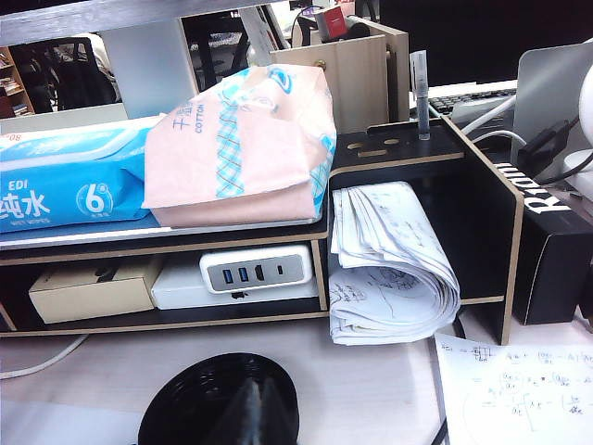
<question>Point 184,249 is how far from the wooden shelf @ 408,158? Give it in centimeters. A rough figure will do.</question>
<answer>20 centimeters</answer>
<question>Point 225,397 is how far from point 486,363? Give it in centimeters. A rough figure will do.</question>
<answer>19 centimeters</answer>
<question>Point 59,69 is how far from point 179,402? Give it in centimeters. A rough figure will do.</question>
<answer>365 centimeters</answer>
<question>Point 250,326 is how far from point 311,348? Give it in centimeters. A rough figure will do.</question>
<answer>6 centimeters</answer>
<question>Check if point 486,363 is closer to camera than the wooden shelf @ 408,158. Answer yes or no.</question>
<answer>yes</answer>
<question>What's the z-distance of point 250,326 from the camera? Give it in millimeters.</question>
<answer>367 millimeters</answer>
